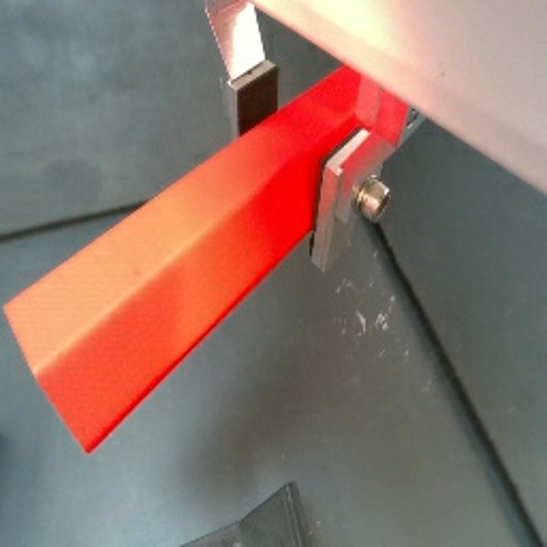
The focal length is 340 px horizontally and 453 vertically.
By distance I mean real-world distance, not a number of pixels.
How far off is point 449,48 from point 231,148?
80mm

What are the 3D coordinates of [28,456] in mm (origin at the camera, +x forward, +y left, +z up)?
(201, 144, -82)

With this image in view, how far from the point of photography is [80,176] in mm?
282

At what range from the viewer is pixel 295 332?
24.0cm

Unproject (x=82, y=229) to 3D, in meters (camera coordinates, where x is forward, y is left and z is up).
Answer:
(0.288, 0.160, 0.030)

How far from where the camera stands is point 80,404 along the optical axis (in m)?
0.090

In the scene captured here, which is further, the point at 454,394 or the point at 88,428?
the point at 454,394

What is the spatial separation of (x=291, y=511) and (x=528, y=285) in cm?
16.8

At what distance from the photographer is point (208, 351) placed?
23.3cm

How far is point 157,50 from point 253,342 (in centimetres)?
20.1

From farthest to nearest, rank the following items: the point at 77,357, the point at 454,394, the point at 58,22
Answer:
the point at 58,22
the point at 454,394
the point at 77,357

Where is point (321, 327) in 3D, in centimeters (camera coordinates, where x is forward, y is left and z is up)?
(24.1, -3.9, -2.8)

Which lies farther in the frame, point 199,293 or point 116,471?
point 116,471

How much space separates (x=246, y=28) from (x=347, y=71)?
5.2 centimetres

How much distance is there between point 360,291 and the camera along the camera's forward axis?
0.256 metres

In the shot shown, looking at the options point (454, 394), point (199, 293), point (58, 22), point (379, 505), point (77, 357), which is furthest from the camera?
point (58, 22)

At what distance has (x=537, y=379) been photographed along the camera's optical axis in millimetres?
184

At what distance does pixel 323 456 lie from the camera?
7.86 inches

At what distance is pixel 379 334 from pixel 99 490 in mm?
193

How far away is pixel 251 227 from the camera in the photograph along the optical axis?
0.116 meters

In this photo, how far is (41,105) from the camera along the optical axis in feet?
0.882

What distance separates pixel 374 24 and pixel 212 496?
0.617ft

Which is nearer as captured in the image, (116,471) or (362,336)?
(116,471)
